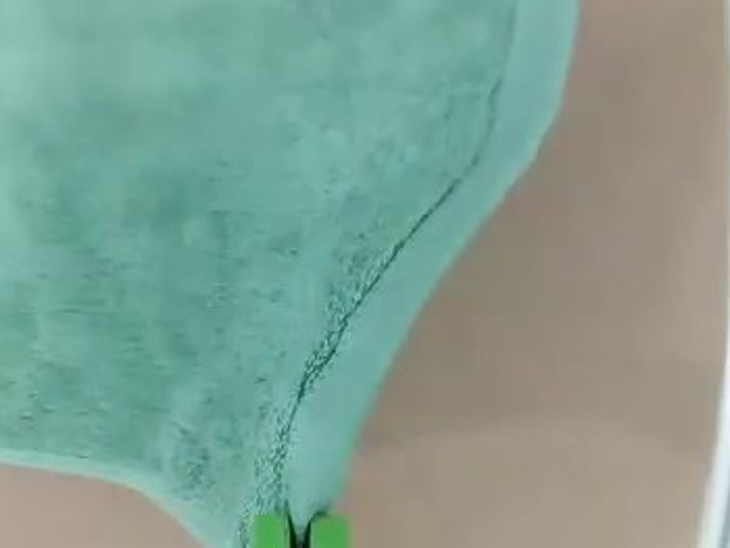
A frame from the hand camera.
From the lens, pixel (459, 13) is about 9.9 in away.
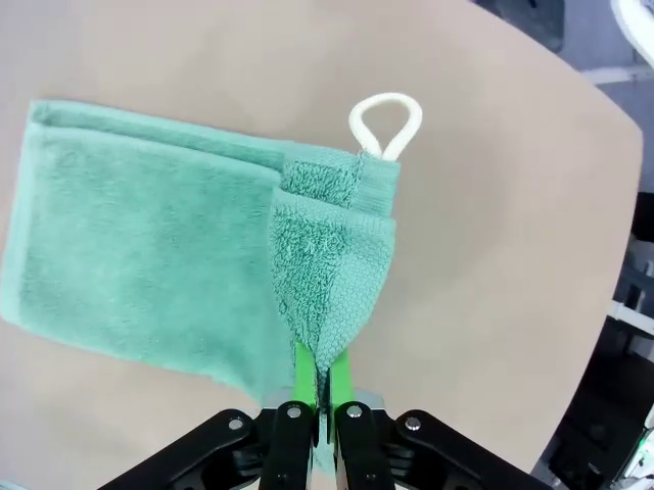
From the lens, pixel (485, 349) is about 13.3 in away.
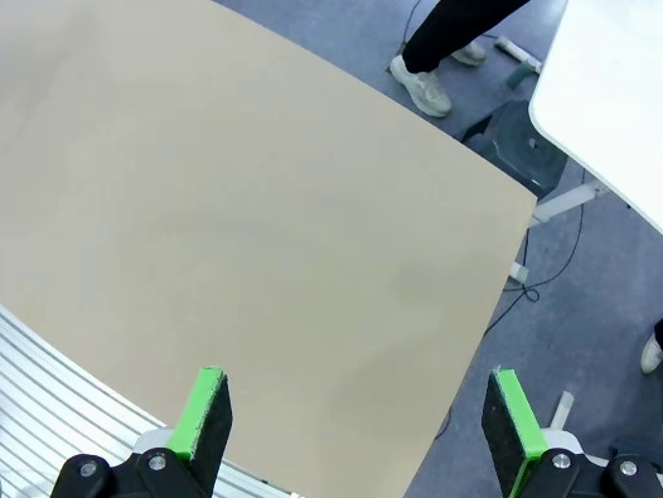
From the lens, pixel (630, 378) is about 67.4 in away.
